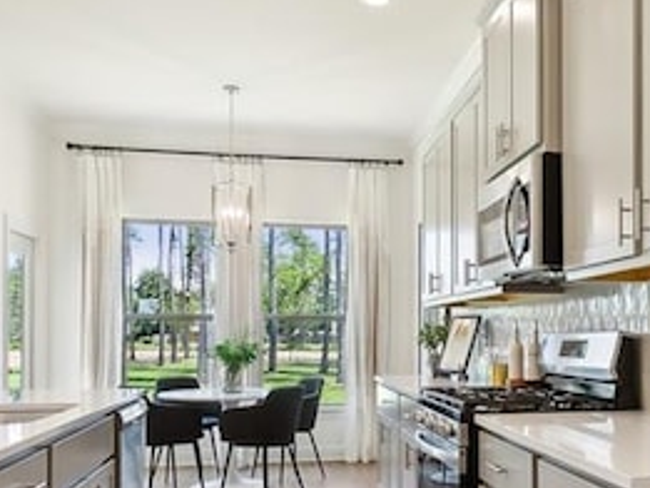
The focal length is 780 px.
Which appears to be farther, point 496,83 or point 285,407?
point 285,407

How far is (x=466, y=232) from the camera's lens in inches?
171

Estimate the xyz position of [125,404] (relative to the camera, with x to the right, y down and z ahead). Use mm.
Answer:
(-868, 725, 3601)

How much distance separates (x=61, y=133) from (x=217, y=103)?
1629 millimetres

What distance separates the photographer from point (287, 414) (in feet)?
18.3

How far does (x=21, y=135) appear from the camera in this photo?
6.65 meters

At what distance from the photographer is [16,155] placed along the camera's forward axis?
6.50 m

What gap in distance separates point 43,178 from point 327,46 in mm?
3159

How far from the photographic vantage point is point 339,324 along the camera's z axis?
7.44m

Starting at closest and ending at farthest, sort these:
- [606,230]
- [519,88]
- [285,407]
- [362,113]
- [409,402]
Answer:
[606,230] < [519,88] < [409,402] < [285,407] < [362,113]

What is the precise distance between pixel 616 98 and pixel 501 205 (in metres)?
0.96

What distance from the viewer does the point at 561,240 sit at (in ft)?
9.01

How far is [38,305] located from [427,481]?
4.63m

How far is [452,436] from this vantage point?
2.76 metres

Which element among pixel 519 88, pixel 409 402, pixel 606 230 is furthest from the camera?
pixel 409 402

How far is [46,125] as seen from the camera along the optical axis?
7.26m

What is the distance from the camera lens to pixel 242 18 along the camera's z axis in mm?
4882

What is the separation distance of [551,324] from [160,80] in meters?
3.63

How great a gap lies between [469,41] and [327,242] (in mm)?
2956

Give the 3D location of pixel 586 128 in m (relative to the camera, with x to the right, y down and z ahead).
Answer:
(0.86, -0.38, 2.54)

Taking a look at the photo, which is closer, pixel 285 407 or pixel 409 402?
pixel 409 402

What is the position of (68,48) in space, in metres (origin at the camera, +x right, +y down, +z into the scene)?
(-1.60, -1.22, 5.58)

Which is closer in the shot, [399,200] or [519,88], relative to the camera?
[519,88]
